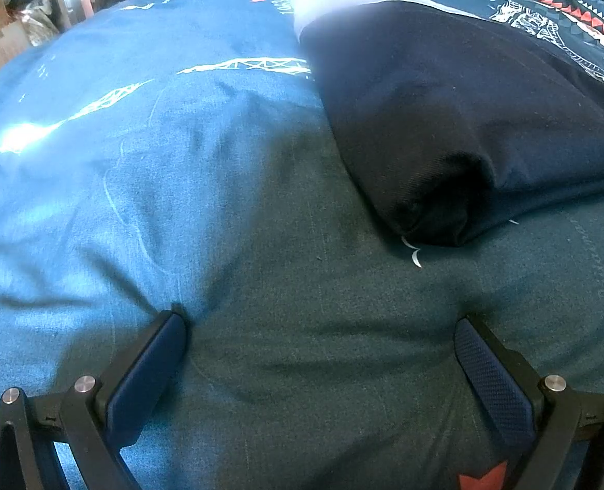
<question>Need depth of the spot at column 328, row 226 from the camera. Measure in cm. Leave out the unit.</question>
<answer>11.8</answer>
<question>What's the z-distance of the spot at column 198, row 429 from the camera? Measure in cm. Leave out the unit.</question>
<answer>8.1</answer>
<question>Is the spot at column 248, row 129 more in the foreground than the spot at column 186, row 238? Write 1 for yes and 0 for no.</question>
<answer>0</answer>
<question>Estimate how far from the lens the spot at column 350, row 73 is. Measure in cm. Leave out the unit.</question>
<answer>14.3</answer>
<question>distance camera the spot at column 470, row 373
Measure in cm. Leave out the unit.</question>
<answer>8.1</answer>
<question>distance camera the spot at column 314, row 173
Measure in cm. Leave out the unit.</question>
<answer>13.4</answer>
